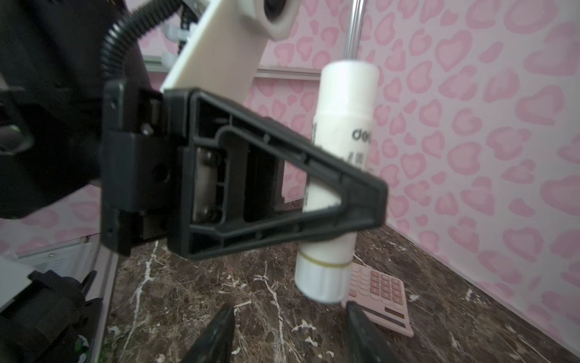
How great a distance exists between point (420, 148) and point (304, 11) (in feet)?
1.628

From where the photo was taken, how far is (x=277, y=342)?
0.346 meters

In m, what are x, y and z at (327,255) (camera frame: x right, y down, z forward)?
(0.016, 0.028, 0.082)

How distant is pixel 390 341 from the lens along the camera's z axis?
0.356 meters

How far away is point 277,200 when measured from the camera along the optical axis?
0.127 metres

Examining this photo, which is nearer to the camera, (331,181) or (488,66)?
(331,181)

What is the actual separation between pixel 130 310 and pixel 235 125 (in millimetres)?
473

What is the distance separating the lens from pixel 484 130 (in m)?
0.445

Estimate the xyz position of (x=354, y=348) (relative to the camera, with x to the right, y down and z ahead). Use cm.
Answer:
(2.5, 5.9, 7.7)

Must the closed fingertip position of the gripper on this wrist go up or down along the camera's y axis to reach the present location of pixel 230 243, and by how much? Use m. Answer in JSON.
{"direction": "up", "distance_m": 0.027}

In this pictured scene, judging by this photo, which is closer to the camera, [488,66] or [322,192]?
[322,192]

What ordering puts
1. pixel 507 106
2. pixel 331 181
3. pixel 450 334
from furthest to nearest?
pixel 507 106 → pixel 450 334 → pixel 331 181

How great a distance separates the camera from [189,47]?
96 mm

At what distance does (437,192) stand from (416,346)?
1.160 ft

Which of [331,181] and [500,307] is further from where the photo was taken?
[500,307]

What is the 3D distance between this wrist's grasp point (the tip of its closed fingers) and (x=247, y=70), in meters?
0.121

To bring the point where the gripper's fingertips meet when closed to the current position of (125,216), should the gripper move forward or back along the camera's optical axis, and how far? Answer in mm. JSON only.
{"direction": "back", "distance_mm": 17}

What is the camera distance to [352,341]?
78mm

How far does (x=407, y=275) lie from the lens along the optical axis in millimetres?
482

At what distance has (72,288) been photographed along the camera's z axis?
0.280 metres

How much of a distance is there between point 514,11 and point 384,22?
0.294 metres

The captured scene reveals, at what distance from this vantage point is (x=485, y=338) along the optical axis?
0.369 metres

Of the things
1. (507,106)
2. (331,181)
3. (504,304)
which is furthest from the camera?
(504,304)

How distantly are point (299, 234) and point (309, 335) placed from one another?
0.366 m

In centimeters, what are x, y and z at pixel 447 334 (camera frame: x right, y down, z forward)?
(29.2, 26.1, 37.1)

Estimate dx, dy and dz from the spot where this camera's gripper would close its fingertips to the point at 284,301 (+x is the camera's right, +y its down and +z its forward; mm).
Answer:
(-7, 174, 316)

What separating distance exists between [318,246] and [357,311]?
2.9cm
